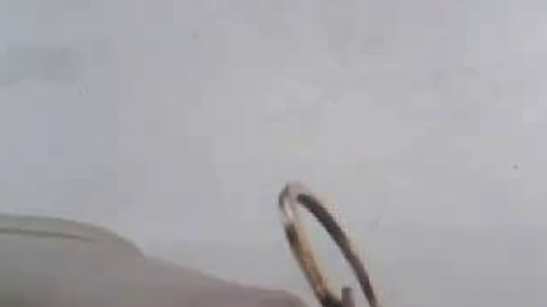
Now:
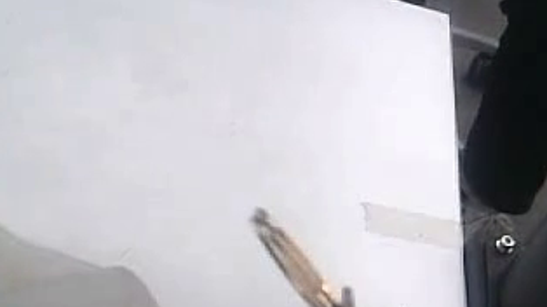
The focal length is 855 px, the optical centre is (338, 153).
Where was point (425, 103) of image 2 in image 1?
out of view
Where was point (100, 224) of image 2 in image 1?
[338, 201]
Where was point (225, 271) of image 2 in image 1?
[480, 213]
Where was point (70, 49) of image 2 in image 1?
[257, 41]
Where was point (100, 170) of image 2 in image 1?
[321, 148]
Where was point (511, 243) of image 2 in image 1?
out of view
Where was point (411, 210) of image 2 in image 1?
out of view
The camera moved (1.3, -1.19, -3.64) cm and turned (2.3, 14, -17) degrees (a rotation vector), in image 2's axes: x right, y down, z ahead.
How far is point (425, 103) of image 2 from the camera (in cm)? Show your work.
Match in image 1: out of view, so can't triangulate
Estimated depth ≈ 53.3 cm
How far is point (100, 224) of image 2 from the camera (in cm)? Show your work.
Match in image 1: (338, 201)
Lens distortion: small
Without the rotation = (338, 201) rotated by (-2.3, -14, 17) degrees = (108, 203)
Disparity in y = 203 − 224 = -21 px
Pixels from centre = 203 − 153 = 50 px
Depth = (focal length × move down − pixels from centre × move ahead) / disparity = (855 × (-1.19) − 50 × (-3.64)) / (-21) = (-1017.45 − (-182)) / (-21) = -835.45 / (-21) = 39.8 cm
